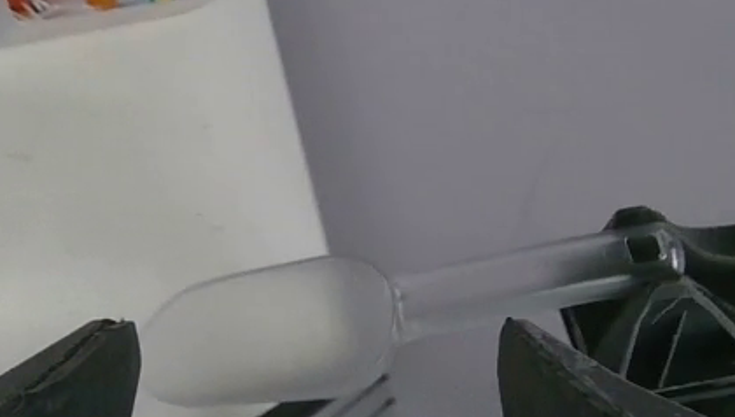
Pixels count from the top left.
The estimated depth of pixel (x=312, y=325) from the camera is 309mm.
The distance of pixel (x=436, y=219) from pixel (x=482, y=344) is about 151mm.
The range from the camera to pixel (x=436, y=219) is 840mm.
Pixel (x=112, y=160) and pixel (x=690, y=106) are 522mm apart.
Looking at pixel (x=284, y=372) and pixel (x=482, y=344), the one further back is pixel (x=482, y=344).
